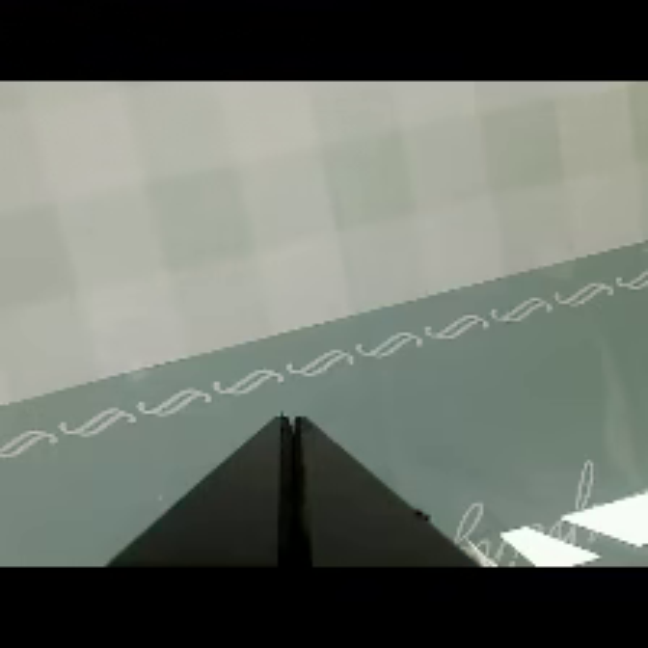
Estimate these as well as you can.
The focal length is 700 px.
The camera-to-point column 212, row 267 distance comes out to 30.9 centimetres.
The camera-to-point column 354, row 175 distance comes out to 31.6 centimetres.
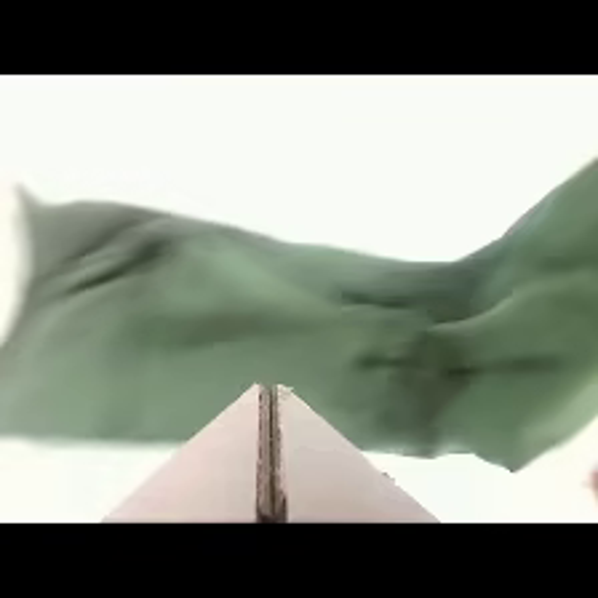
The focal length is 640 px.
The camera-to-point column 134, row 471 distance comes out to 41.4 centimetres.
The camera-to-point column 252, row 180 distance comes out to 46.4 centimetres.
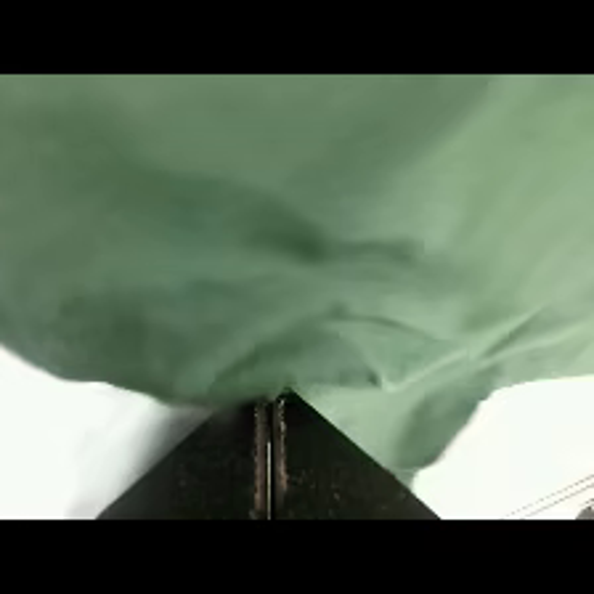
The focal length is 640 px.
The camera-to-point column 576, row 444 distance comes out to 48.1 centimetres.
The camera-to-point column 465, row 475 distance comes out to 38.7 centimetres.
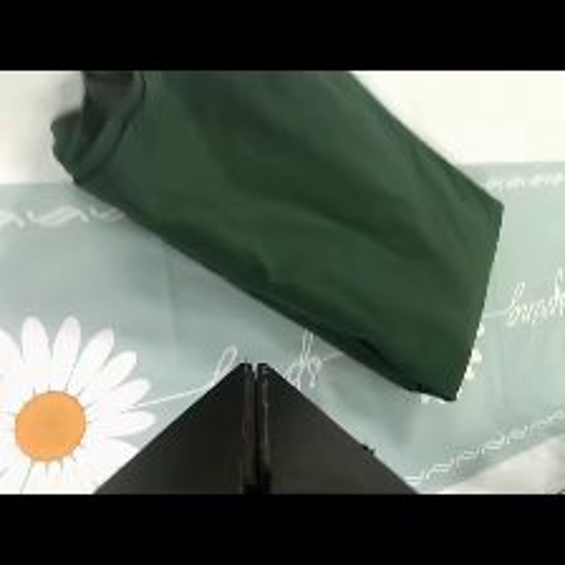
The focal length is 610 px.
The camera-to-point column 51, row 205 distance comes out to 33.4 centimetres.
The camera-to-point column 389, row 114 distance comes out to 47.5 centimetres.
